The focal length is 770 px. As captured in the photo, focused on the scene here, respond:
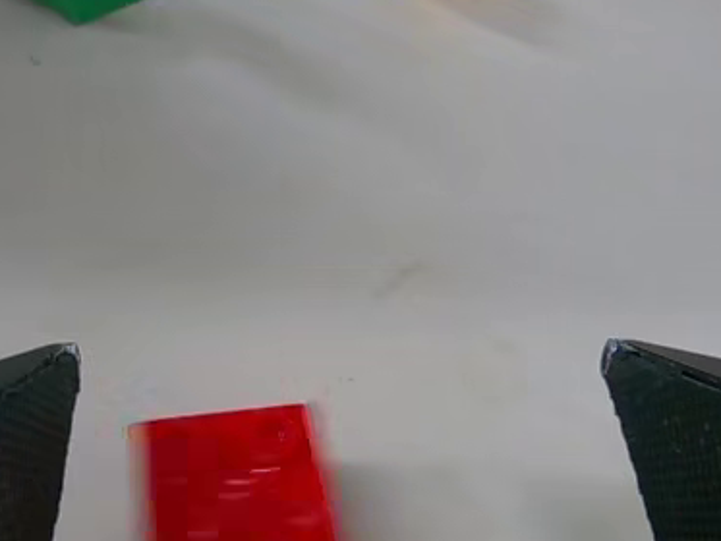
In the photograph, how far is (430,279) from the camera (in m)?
0.21

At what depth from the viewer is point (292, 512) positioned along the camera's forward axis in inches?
5.13

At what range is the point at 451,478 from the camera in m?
0.17

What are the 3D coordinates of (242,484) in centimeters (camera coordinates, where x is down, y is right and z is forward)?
(3.7, -2.1, 13.2)

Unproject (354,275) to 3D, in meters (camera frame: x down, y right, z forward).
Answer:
(0.001, -0.002, 0.207)

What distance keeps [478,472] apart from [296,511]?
5.2 centimetres

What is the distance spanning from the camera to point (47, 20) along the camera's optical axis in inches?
9.90

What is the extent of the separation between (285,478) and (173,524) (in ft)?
0.07

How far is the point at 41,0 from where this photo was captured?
256mm

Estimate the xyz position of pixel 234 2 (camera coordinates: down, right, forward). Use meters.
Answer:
(-0.097, -0.046, 0.276)

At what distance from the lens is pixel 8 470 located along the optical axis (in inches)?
2.83

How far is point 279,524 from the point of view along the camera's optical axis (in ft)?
0.42

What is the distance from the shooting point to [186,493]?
12.9cm

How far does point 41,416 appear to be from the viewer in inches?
3.23
